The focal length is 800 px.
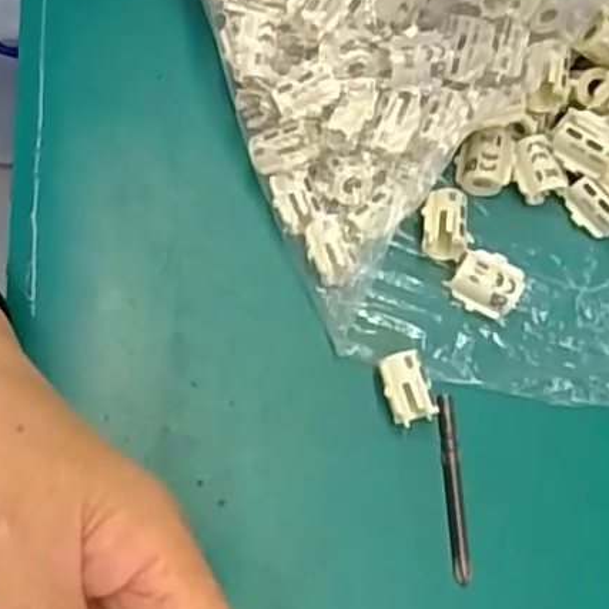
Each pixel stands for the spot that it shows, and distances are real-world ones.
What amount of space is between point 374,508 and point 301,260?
85mm

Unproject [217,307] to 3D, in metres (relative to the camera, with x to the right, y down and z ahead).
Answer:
(-0.030, 0.001, 0.271)

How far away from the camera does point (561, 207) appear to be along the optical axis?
0.304 metres

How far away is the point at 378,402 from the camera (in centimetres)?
27.0

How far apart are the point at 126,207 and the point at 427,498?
0.142 metres

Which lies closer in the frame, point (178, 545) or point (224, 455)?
point (178, 545)

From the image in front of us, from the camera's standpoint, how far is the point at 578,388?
275mm

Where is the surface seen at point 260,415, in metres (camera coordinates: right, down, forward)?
(-0.015, 0.037, 0.264)

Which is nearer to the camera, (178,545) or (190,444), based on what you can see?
(178,545)

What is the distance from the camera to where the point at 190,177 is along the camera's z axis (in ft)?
0.938

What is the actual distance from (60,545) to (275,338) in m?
0.111

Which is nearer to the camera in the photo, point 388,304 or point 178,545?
point 178,545

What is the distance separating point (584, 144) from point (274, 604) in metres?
0.184

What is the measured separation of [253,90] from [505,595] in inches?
7.10

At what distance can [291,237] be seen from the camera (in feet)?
0.911

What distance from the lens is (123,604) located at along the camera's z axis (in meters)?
0.194

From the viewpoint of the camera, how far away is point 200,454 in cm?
25.7

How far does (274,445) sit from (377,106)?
117 mm

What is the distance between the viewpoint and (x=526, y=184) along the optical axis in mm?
296

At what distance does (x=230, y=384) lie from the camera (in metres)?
0.265

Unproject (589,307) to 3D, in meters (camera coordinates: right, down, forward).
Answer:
(0.096, 0.001, 0.293)
